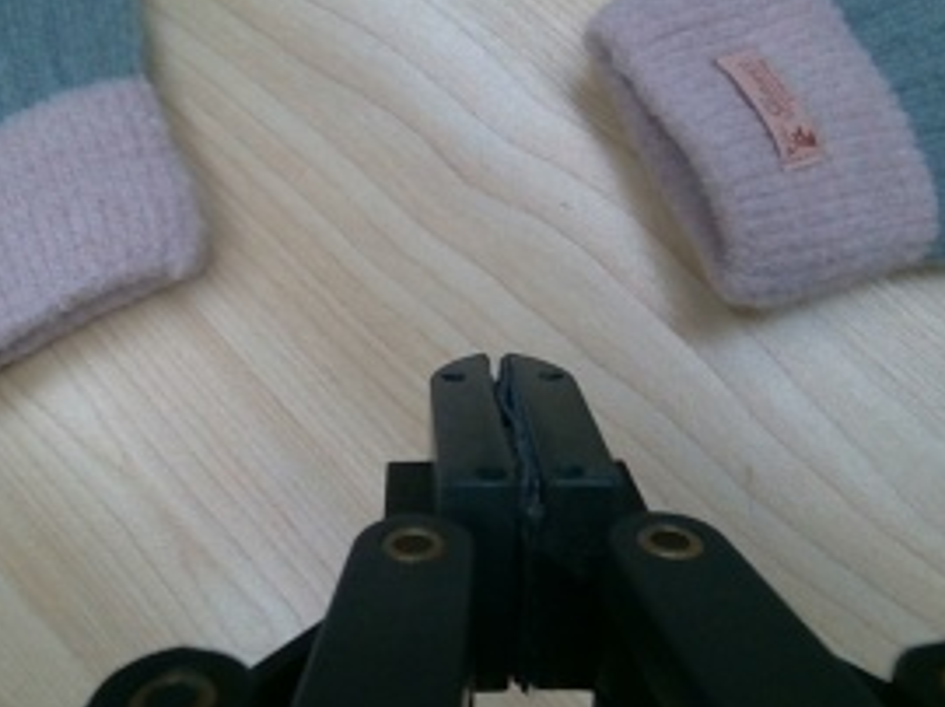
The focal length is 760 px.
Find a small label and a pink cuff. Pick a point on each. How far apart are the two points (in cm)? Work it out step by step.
Small label: pixel (775, 106), depth ≈ 16.1 cm
Pink cuff: pixel (803, 229), depth ≈ 15.9 cm
Offset across the image ≈ 2.7 cm
Depth offset = 16.1 - 15.9 = 0.2 cm
Total distance = √(offset across the image² + depth offset²) = √(2.7² + 0.2²) = 2.7 cm
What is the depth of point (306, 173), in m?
0.188
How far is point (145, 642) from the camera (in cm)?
17.4
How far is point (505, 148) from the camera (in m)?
0.187
